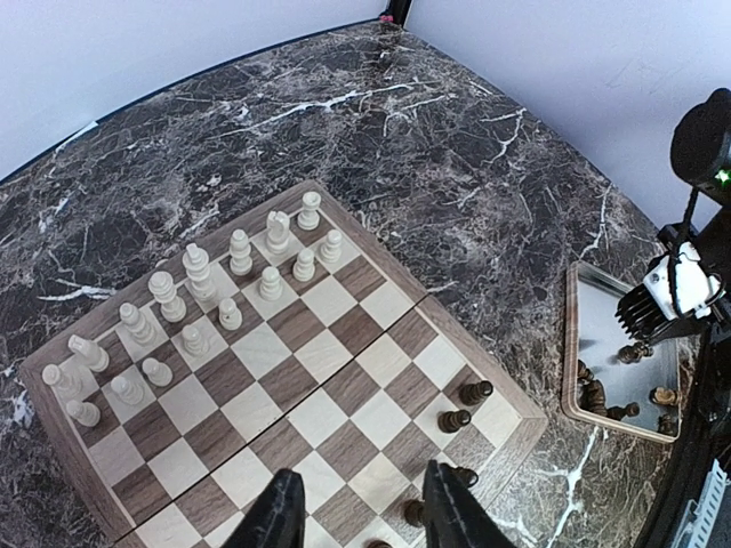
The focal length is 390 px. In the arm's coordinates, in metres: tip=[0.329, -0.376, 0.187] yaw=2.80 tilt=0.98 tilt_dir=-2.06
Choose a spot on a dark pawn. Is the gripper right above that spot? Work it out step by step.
Dark pawn: at (475, 393)
Spot straight below the gripper: (308, 486)
Gap right in the image ≈ 0.106 m
Gap up in the image ≈ 0.058 m
Image right, in the arm's axes = (cos(yaw), sin(yaw)) = (cos(2.80), sin(2.80)) = (-0.942, 0.335)
Image up, in the arm's axes = (-sin(yaw), cos(yaw)) = (-0.335, -0.942)
Move = gap right × image right + gap up × image up = 0.106 × (-0.942, 0.335) + 0.058 × (-0.335, -0.942) = (-0.119, -0.019) m
New position = tip + move = (0.329, -0.376) + (-0.119, -0.019) = (0.210, -0.395) m
Distance to move = √((-0.119)² + (-0.019)²) = 0.121 m
Lined up (within 0.02 m)? 0.121 ≥ 0.02, so no
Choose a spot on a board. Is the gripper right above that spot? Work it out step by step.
Board: at (331, 385)
Spot straight below the gripper: (308, 486)
Gap right in the image ≈ 0.011 m
Gap up in the image ≈ 0.067 m
Image right, in the arm's axes = (cos(yaw), sin(yaw)) = (cos(2.80), sin(2.80)) = (-0.942, 0.335)
Image up, in the arm's axes = (-sin(yaw), cos(yaw)) = (-0.335, -0.942)
Move = gap right × image right + gap up × image up = 0.011 × (-0.942, 0.335) + 0.067 × (-0.335, -0.942) = (-0.033, -0.059) m
New position = tip + move = (0.329, -0.376) + (-0.033, -0.059) = (0.296, -0.435) m
Distance to move = √((-0.033)² + (-0.059)²) = 0.068 m
Lined up (within 0.02 m)? 0.068 ≥ 0.02, so no
